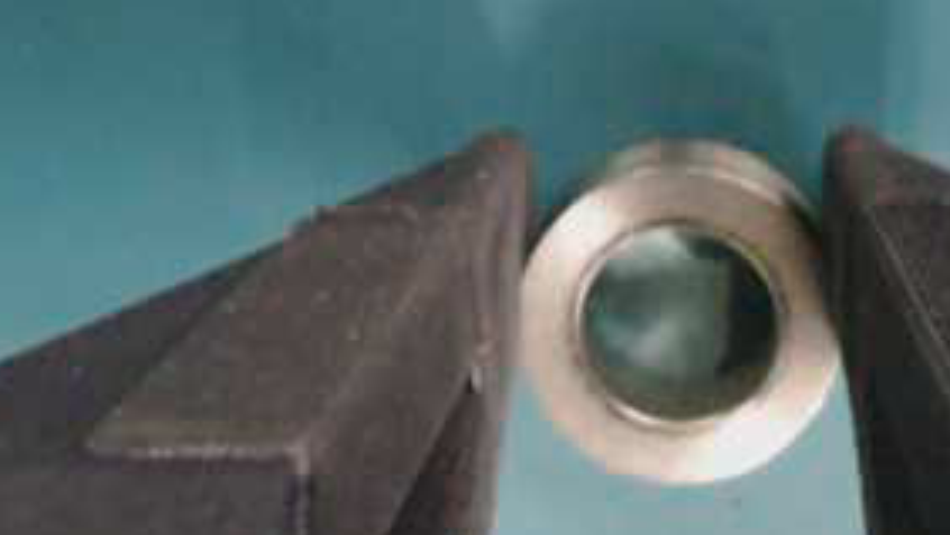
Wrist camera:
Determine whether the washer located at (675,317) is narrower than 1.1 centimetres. No
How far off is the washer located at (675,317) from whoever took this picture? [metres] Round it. 0.16
